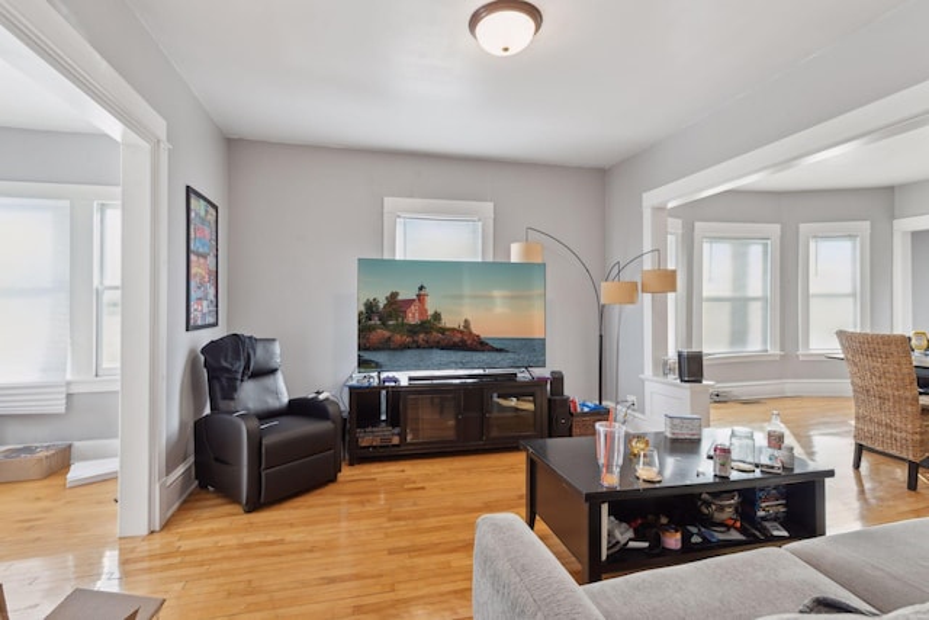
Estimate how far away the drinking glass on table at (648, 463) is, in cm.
197.0
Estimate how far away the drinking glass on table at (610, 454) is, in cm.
190.6
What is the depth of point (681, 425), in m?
2.508
